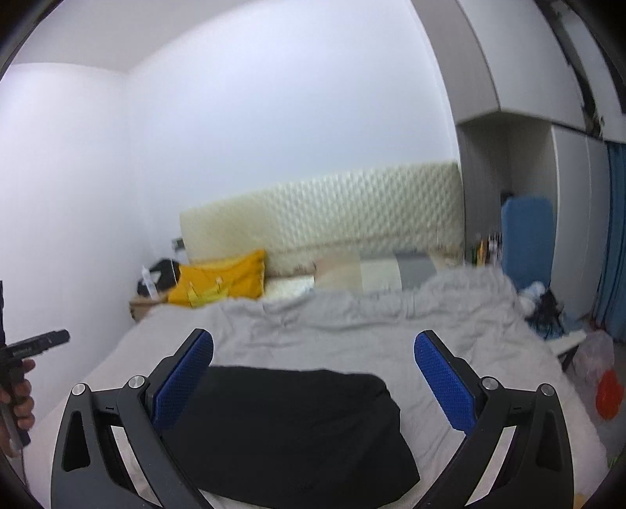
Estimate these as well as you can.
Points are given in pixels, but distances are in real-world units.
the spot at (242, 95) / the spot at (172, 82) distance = 68 cm
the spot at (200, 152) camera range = 139 cm
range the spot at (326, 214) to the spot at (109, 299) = 157 cm
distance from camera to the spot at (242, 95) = 124 cm
